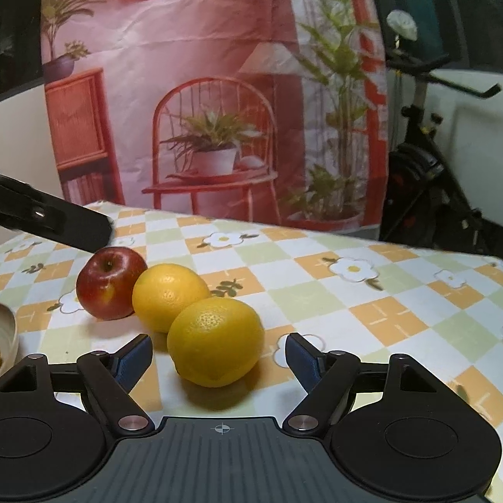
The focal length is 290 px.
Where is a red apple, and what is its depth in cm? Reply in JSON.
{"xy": [110, 283], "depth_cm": 21.9}
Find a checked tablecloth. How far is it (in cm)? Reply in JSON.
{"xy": [368, 310], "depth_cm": 22.6}
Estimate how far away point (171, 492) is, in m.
0.04
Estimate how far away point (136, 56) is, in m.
0.67
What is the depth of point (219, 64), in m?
0.73
